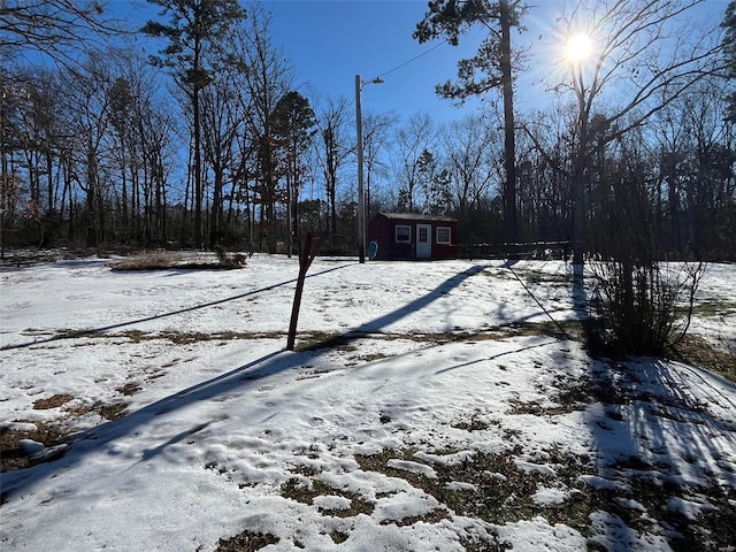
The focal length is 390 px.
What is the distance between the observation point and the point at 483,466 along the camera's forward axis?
250cm

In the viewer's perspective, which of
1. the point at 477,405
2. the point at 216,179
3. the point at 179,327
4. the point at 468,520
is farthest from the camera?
the point at 216,179

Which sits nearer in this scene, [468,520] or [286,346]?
[468,520]

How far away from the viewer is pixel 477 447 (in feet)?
8.87

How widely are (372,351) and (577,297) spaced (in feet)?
19.2

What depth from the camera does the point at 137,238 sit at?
31047 mm

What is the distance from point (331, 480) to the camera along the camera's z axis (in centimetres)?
234

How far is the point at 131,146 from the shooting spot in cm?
525

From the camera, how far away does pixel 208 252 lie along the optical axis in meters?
17.7

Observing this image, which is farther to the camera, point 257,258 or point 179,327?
point 257,258

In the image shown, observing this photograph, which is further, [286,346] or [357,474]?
[286,346]

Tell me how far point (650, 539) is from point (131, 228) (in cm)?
3959

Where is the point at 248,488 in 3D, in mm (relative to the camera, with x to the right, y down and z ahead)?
(-672, 1197, 2223)

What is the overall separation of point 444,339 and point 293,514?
362 cm

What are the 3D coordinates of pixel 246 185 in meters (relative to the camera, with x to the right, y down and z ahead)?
(-6.54, -4.86, 21.22)

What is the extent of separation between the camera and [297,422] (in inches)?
117

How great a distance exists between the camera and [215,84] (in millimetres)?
24531

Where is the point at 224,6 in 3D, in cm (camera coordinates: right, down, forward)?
(-716, -1348, 1969)

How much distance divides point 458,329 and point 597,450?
3.28 m

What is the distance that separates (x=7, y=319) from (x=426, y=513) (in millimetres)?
7638

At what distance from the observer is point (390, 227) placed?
2181cm

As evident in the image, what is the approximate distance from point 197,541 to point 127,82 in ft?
16.9

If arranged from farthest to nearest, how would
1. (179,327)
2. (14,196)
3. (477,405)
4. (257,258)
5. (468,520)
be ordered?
(257,258), (179,327), (14,196), (477,405), (468,520)
